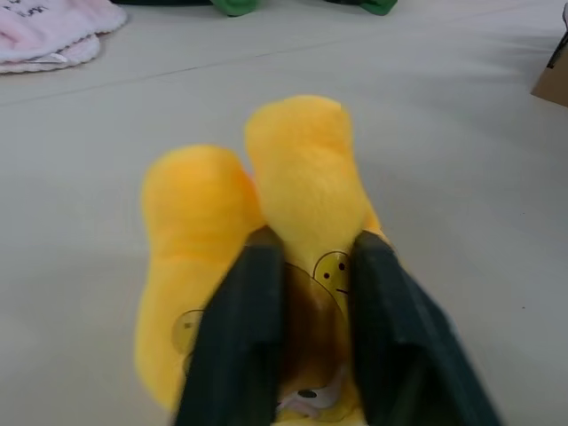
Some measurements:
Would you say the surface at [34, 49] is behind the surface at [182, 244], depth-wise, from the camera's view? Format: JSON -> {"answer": true}
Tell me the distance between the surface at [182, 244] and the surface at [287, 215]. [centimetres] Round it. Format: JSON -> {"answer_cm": 4}
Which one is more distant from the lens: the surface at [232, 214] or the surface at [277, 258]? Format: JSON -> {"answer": "surface at [232, 214]"}
